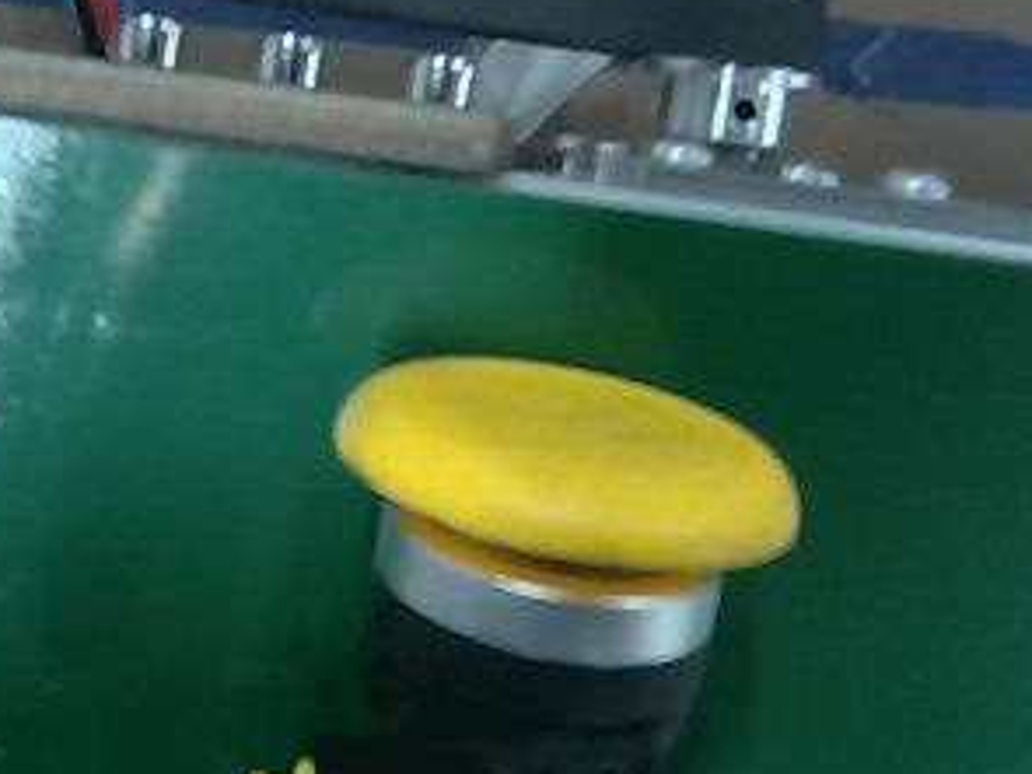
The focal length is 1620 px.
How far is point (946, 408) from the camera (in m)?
0.159
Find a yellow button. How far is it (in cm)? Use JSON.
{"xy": [533, 457], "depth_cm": 13.6}
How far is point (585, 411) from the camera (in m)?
0.145
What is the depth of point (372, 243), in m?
0.153
